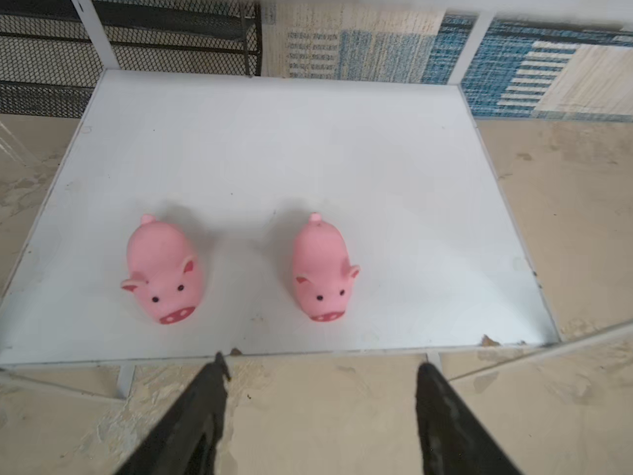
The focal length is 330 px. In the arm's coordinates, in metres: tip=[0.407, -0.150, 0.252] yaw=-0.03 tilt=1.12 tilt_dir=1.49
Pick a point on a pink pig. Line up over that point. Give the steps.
Pink pig: at (164, 282)
Going straight down, the gripper lands at: (290, 435)
Offset right in the picture ≈ -0.065 m
Offset up in the picture ≈ 0.045 m
Picture right, in the arm's axes = (cos(yaw), sin(yaw)) = (cos(-0.03), sin(-0.03)) = (1.000, -0.030)
Picture up, in the arm's axes = (-sin(yaw), cos(yaw)) = (0.030, 1.000)
Move = offset right * picture right + offset up * picture up = -0.065 * (1.000, -0.030) + 0.045 * (0.030, 1.000) = (-0.064, 0.047) m
New position = tip + move = (0.407, -0.150) + (-0.064, 0.047) = (0.343, -0.103) m
Distance to move = sqrt((-0.064)^2 + 0.047^2) = 0.079 m
Lined up before the move (within 0.02 m)? 0.079 >= 0.02, so no
